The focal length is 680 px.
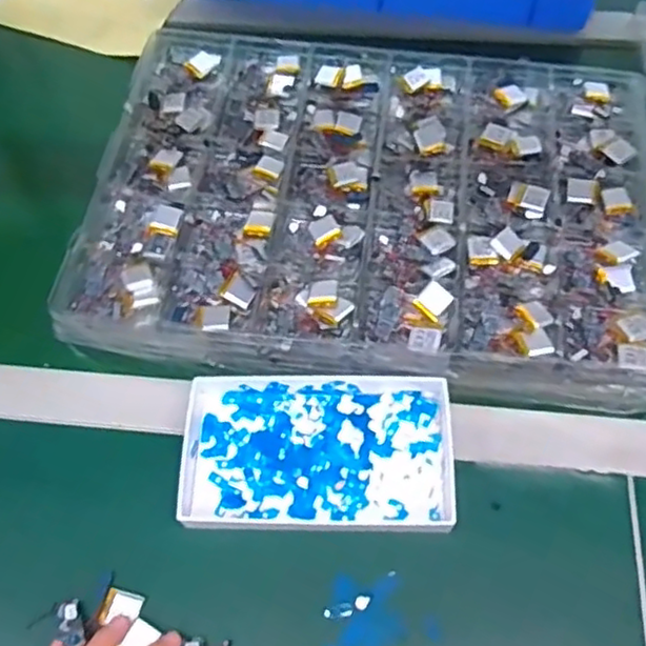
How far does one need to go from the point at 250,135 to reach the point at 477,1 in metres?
0.28

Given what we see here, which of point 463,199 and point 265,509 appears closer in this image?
point 265,509

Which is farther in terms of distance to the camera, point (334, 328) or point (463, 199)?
point (463, 199)

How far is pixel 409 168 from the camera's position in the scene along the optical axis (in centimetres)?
55.8

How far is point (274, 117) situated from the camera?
1.914 feet

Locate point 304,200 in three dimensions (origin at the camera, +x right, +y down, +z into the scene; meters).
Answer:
(-0.015, -0.097, 0.540)

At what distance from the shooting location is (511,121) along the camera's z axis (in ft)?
1.94

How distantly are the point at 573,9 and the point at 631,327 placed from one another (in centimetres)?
36.5

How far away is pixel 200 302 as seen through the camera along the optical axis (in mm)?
501

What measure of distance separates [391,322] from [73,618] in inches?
10.95

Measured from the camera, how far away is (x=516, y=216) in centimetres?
52.5

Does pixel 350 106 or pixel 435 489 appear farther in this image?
pixel 350 106

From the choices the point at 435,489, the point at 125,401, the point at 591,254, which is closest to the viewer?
the point at 435,489

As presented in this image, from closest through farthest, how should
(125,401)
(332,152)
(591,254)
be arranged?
(591,254) < (332,152) < (125,401)

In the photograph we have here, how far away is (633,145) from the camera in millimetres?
555

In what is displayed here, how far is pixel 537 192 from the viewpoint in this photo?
525 millimetres

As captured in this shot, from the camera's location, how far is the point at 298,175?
0.55m

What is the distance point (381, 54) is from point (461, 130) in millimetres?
111

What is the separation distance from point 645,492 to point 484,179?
0.26 m

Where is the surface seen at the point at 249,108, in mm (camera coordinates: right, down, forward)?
(-63, -185, 588)

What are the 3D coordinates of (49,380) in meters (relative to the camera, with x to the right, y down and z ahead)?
(-0.259, 0.054, 0.647)

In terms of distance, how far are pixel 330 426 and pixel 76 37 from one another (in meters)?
0.54

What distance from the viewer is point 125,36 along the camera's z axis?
2.434ft
